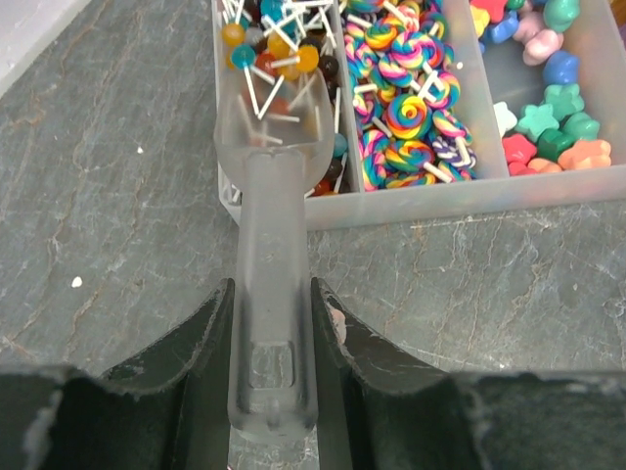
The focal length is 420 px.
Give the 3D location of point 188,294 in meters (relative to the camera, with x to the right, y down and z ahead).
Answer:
(-0.078, 0.037, 0.258)

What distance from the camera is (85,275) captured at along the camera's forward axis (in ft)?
0.862

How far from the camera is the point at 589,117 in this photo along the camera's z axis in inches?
10.05

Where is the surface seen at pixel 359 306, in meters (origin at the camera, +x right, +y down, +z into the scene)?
(0.027, 0.042, 0.253)

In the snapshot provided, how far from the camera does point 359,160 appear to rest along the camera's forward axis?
0.226 m

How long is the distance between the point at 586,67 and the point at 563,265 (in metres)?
0.116

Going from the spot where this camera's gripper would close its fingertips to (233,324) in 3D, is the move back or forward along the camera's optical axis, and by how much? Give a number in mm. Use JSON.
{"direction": "back", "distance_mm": 32}

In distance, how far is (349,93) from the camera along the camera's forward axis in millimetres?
239

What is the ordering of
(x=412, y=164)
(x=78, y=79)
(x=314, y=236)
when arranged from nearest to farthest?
(x=412, y=164), (x=314, y=236), (x=78, y=79)

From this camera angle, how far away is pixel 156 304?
0.257 metres

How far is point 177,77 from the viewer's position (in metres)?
0.300

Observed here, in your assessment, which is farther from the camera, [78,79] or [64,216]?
[78,79]

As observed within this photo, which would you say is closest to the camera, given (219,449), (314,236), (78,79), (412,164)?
(219,449)

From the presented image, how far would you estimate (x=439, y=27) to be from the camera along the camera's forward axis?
261mm

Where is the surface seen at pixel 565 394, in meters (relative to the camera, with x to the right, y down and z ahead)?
(0.020, 0.013, 0.035)

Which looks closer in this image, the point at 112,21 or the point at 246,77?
the point at 246,77

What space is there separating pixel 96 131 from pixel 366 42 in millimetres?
195

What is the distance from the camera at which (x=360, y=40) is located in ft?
0.864

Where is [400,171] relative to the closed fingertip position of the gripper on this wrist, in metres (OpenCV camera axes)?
(0.063, -0.055, 0.097)

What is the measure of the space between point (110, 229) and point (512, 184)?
0.790 ft

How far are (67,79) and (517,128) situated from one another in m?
0.314

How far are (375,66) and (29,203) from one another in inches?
9.70

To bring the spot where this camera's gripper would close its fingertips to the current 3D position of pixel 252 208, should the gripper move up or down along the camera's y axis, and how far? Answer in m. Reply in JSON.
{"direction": "up", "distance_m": 0.028}

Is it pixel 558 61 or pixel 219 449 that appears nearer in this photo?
pixel 219 449

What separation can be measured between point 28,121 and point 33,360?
172 millimetres

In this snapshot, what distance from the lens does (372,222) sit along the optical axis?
258 millimetres

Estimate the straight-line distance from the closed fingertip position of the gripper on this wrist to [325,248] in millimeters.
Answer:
117
